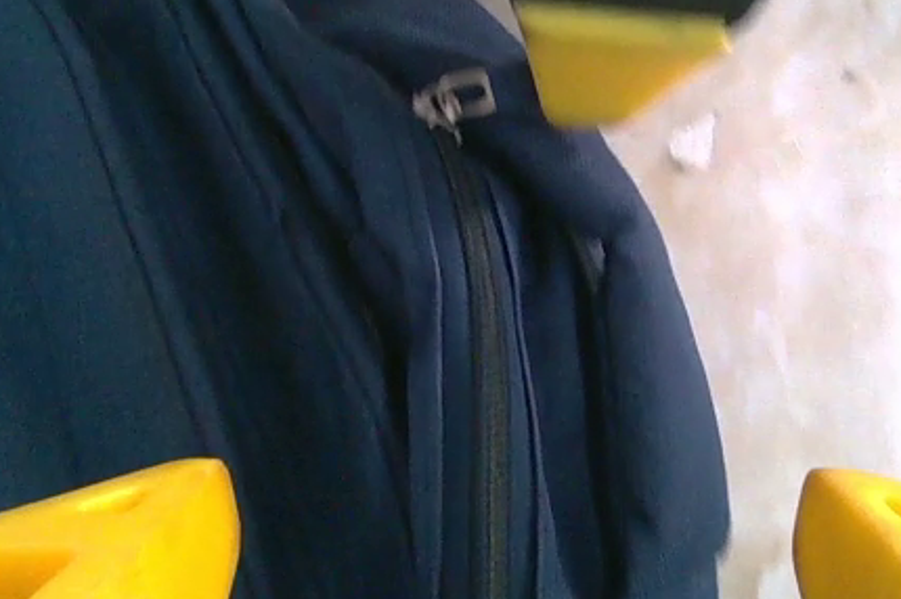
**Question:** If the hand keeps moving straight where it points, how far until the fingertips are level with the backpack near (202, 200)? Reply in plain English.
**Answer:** Approx. 8.4 centimeters.

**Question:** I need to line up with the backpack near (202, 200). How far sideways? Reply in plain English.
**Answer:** For the backpack near (202, 200): 6.5 centimeters left.

